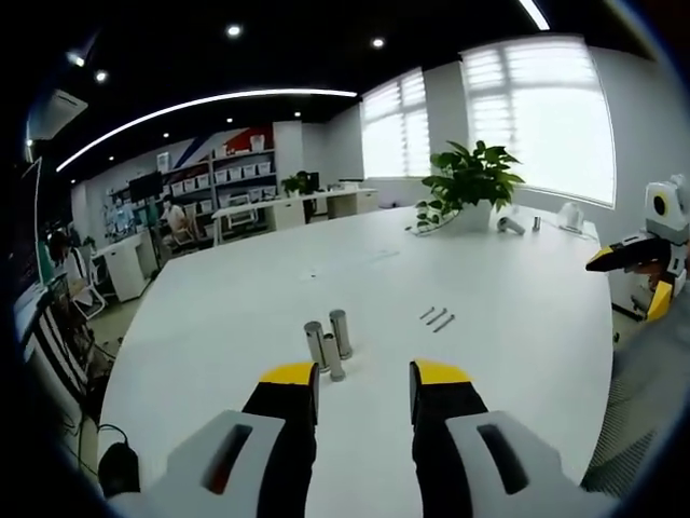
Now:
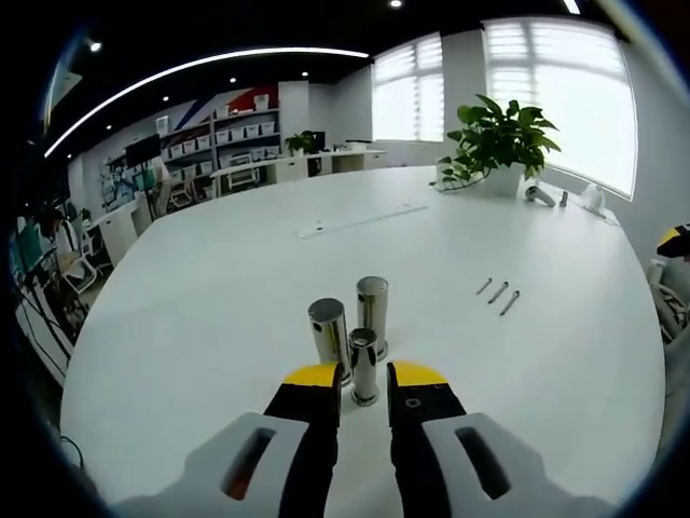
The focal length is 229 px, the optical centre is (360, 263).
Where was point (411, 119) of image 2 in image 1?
[399, 156]
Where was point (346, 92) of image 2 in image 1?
[337, 131]
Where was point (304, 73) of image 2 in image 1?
[297, 114]
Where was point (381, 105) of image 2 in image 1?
[370, 143]
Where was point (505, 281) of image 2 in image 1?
[444, 307]
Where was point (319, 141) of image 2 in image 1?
[314, 182]
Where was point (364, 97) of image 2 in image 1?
[355, 136]
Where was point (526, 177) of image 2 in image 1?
[498, 209]
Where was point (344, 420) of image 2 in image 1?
[324, 389]
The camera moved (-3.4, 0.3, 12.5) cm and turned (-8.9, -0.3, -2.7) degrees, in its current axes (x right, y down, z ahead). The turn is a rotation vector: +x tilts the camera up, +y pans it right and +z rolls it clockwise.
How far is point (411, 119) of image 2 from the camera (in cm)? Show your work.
Same point in image 1: (399, 156)
Lens distortion: too large to triangulate
Depth by eye ≈ 297.0 cm
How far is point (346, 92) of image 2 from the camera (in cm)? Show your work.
Same point in image 1: (337, 131)
Lens distortion: too large to triangulate
Depth by eye ≈ 407.0 cm
